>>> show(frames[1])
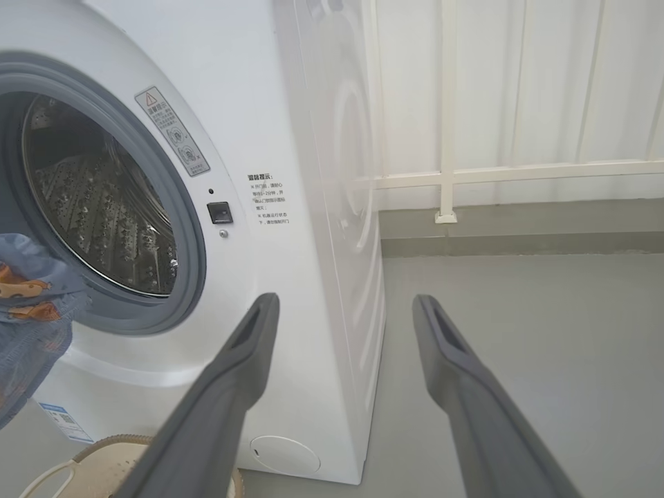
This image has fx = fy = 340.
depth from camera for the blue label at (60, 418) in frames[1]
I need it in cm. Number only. 59.6
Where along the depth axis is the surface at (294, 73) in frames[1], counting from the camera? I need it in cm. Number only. 27.6
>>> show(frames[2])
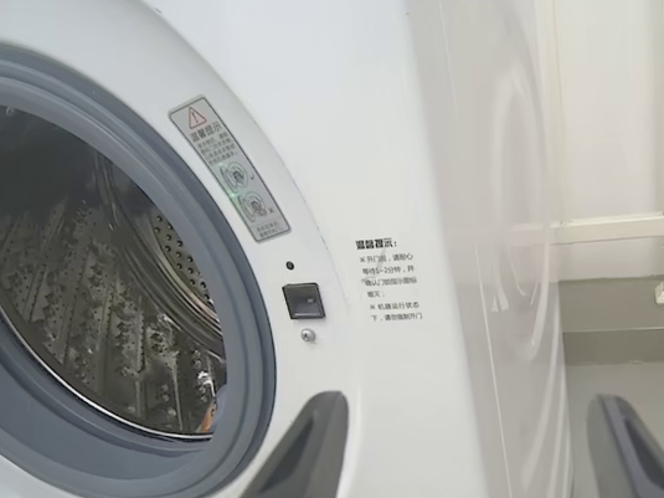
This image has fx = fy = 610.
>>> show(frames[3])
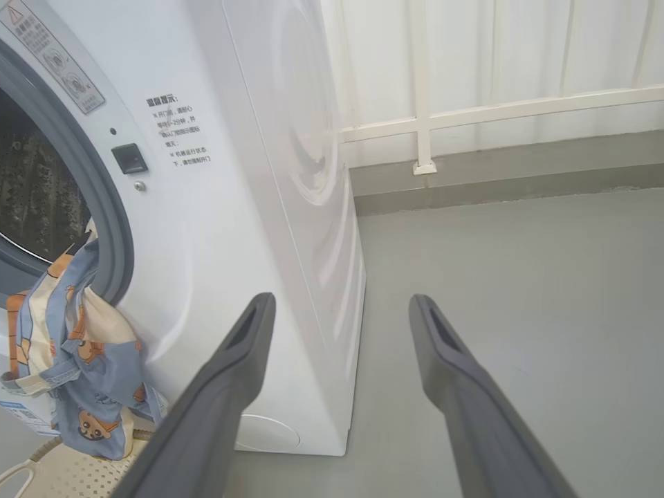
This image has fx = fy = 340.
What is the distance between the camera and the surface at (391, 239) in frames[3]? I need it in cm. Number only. 98.8
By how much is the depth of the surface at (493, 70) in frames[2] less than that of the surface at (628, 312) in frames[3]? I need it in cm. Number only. 18.9
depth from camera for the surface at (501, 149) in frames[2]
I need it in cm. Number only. 42.6
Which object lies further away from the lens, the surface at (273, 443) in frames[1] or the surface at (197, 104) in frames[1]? surface at (273, 443) in frames[1]
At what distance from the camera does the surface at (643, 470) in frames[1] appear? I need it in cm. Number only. 44.9
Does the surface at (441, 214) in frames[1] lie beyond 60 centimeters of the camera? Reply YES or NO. YES.
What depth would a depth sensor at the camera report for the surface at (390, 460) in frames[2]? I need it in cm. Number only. 35.8
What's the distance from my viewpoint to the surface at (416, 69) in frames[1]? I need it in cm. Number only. 106.7
